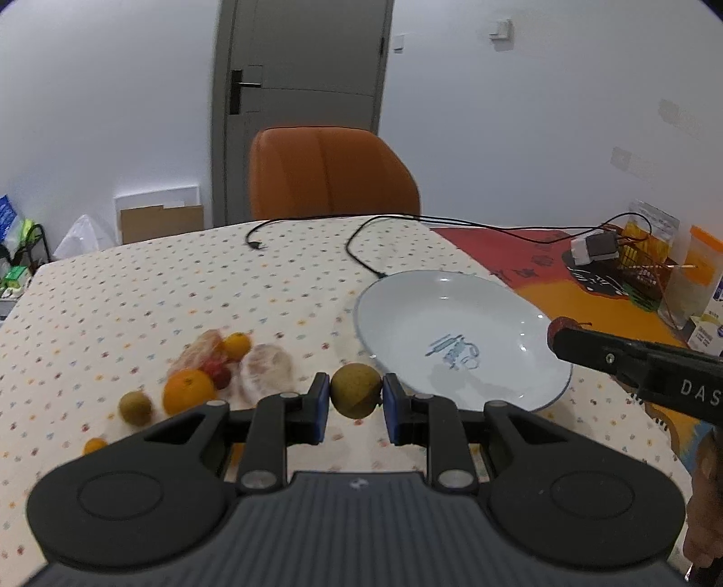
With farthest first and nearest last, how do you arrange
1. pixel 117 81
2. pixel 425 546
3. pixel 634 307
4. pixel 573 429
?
1. pixel 117 81
2. pixel 634 307
3. pixel 573 429
4. pixel 425 546

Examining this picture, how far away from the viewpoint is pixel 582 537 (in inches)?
1.43

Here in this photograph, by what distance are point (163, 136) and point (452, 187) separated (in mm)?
1340

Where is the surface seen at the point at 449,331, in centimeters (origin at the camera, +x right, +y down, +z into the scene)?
(9.3, 3.0, 33.3)

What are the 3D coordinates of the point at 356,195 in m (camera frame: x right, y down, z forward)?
(-0.005, -0.255, 0.781)

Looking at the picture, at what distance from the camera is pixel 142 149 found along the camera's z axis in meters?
1.24

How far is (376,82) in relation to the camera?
1.53m

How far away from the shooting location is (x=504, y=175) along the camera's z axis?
100.2 cm

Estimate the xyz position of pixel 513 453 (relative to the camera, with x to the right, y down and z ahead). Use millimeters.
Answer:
(35, 34, 65)

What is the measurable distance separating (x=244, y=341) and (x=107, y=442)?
5.66 inches

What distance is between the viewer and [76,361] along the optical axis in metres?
0.23

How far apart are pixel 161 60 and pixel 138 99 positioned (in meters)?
0.21

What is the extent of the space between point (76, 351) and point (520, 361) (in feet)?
1.45

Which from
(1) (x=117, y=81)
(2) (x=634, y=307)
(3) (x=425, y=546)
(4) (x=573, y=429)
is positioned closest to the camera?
(3) (x=425, y=546)

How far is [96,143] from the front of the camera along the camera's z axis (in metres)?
1.10

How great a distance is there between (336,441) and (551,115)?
103.0cm

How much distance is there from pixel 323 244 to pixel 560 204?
0.75 m

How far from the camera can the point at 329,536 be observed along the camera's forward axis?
45 mm

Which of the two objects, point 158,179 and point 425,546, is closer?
point 425,546

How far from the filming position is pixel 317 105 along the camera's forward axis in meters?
1.49

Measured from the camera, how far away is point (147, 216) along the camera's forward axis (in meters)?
1.36

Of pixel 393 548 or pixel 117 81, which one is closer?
pixel 393 548
